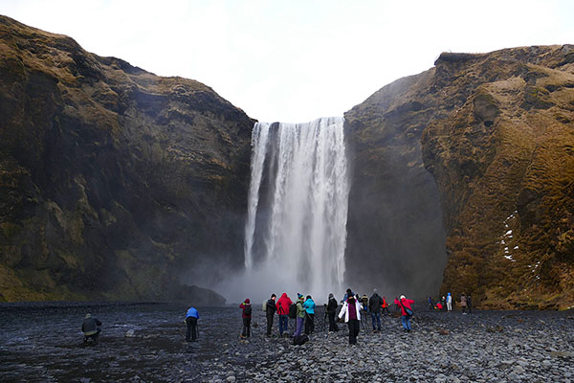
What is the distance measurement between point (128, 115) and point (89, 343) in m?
45.3

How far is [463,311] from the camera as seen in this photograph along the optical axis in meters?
23.4

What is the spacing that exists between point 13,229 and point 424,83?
54.9 meters

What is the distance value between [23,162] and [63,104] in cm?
902

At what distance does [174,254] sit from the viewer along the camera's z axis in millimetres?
53312

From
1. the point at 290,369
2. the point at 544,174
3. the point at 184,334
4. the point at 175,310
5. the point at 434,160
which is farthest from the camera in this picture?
the point at 434,160

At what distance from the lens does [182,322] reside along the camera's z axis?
910 inches

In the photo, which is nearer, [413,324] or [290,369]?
[290,369]

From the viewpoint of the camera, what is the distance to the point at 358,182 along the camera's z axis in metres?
56.5

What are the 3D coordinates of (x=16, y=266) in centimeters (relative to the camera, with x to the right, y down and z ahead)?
(-2570, 714, 3406)

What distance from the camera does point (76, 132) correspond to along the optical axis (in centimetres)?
4316

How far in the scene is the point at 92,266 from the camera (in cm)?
4131

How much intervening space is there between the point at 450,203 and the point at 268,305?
84.4 ft

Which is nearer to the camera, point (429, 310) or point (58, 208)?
point (429, 310)

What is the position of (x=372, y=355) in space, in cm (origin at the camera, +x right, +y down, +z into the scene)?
(256, 490, 1069)

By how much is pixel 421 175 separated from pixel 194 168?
34140 millimetres

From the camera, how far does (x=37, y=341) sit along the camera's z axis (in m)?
15.0

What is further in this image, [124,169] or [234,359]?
[124,169]

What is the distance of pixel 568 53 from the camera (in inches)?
1527

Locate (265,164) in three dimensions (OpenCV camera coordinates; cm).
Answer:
(-392, -497, 6525)

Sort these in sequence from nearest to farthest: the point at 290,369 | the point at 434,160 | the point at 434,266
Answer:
the point at 290,369, the point at 434,160, the point at 434,266

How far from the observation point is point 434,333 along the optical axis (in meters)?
14.8

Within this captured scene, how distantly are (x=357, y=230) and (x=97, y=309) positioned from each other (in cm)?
3745
